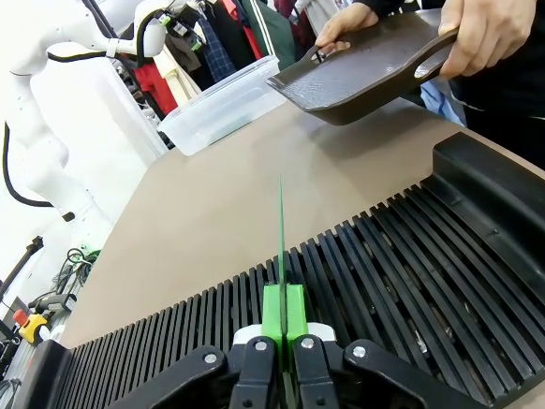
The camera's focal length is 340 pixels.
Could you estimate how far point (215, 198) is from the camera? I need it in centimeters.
50.2 centimetres.
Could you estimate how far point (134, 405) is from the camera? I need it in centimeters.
7.3 centimetres.
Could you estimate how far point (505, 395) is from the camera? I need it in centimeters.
10.6 centimetres.
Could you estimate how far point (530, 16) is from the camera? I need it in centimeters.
20.2 centimetres.
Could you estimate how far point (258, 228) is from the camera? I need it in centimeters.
36.7 centimetres.
